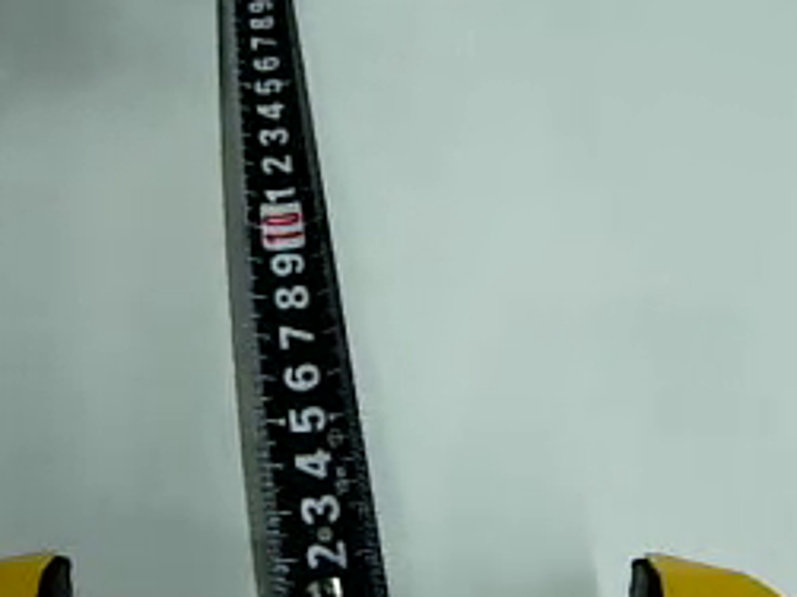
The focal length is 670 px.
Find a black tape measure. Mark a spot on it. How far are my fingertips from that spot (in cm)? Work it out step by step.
Where the fingertips would meet: at (371, 539), depth ≈ 12.5 cm
Black tape measure: at (296, 395), depth ≈ 14.9 cm
Ahead = object depth − fingertip depth = 14.9 − 12.5 = 2.4 cm
Right of the fingertips ≈ -1.6 cm
Down from the fingertips ≈ -2.5 cm
Total distance = √(ahead² + right² + down²) = √(2.4² + (-1.6)² + (-2.5)²) = 3.8 cm
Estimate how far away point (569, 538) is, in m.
0.14
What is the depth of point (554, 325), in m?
0.16
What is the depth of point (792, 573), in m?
0.13
